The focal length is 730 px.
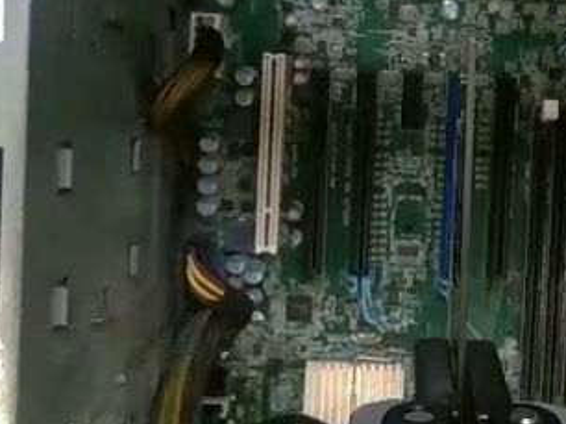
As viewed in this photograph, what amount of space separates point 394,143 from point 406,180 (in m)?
0.017

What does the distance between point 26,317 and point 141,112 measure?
0.104 m

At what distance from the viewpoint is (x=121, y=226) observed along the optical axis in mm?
264

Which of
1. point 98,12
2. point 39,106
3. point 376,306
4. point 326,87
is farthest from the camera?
point 376,306

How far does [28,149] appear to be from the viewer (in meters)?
0.188

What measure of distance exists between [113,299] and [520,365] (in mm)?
181

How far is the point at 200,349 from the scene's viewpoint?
25.7 centimetres

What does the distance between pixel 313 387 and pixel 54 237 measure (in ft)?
0.535

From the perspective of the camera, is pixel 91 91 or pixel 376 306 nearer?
pixel 91 91

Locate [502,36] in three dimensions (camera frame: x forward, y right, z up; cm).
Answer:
(31.1, 9.8, 7.8)

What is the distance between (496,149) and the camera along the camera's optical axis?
1.019 ft

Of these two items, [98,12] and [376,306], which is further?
[376,306]

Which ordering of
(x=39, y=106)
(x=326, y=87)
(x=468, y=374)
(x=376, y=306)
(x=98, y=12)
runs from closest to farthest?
1. (x=468, y=374)
2. (x=39, y=106)
3. (x=98, y=12)
4. (x=326, y=87)
5. (x=376, y=306)

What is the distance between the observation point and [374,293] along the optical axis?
33.1cm

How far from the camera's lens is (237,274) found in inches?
12.98

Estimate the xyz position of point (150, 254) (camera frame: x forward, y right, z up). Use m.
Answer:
(0.300, -0.051, -0.016)

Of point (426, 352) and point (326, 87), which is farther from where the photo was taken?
point (326, 87)

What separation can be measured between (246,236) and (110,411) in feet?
0.304

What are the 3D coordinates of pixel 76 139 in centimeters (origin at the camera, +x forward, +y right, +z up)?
(21.7, -5.8, 2.1)

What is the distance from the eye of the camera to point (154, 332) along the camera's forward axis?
31.3cm

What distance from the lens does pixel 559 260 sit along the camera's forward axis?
0.316m

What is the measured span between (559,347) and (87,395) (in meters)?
0.200

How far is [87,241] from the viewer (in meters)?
0.233
